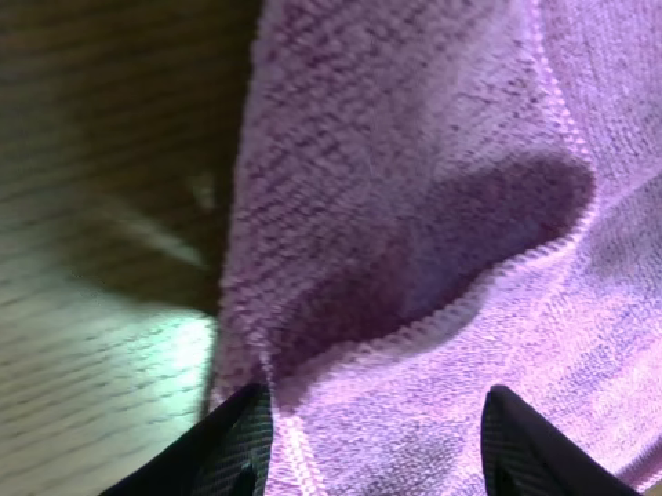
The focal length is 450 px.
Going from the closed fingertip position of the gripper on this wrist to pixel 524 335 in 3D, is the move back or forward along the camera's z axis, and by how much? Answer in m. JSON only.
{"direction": "forward", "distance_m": 0.034}

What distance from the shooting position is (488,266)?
103 mm

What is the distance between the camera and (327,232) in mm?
88

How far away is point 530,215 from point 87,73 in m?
0.095

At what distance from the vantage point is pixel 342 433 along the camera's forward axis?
4.38 inches

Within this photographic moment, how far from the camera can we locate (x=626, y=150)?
4.54 inches

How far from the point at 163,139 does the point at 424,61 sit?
5.1 cm

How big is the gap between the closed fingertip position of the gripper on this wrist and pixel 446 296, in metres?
0.031

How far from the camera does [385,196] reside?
9.0cm

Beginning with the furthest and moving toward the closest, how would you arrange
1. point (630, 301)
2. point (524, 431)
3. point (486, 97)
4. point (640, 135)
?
point (630, 301)
point (640, 135)
point (486, 97)
point (524, 431)

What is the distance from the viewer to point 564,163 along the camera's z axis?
0.101 meters

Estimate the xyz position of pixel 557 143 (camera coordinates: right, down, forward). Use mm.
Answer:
(53, -24, 100)

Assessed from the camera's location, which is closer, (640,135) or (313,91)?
(313,91)

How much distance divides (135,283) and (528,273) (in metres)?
0.089

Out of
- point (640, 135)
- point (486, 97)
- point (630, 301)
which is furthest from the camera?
point (630, 301)

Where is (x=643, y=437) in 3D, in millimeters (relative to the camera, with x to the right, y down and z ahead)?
(135, 82, 180)

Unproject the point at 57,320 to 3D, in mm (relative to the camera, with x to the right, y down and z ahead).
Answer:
(-57, 15, 99)

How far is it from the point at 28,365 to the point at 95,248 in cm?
3.2

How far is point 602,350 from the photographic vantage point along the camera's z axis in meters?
0.148

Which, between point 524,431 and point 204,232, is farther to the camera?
point 204,232

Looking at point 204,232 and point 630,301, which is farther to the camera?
point 630,301

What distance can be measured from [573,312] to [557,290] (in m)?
0.014

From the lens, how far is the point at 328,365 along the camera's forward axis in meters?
0.097

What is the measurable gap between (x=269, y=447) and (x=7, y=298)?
0.062 meters

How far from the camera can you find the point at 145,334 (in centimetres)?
10.5

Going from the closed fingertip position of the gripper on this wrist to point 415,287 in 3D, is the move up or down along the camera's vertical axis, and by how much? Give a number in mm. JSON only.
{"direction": "up", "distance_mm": 25}

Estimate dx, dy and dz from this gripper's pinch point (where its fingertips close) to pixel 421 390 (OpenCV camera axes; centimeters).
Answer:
(1.6, 0.3, 2.1)
